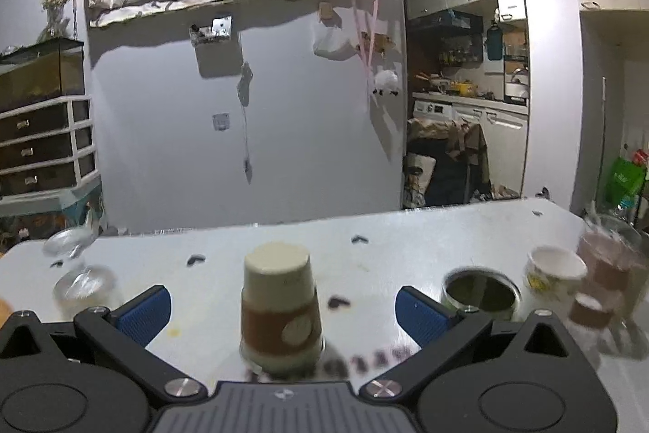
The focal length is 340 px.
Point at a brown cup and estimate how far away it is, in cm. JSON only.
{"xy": [280, 307], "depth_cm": 26.6}
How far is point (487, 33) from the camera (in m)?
2.267
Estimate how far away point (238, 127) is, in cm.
111.9
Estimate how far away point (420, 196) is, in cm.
126.4
